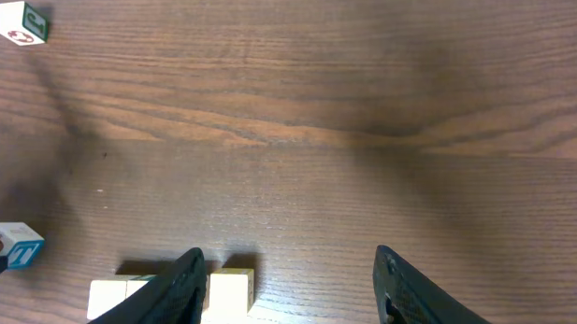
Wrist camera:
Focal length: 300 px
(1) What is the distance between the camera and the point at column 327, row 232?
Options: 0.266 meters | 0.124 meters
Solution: 0.266 meters
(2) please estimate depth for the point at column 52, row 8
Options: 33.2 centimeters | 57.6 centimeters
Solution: 33.2 centimeters
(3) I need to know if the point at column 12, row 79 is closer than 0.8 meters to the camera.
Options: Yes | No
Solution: Yes
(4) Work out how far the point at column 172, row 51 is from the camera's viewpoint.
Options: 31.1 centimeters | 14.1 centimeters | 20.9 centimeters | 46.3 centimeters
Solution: 31.1 centimeters
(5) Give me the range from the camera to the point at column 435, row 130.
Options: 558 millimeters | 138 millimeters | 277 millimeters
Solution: 277 millimeters
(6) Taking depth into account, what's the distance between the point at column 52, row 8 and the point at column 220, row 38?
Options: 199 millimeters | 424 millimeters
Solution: 199 millimeters
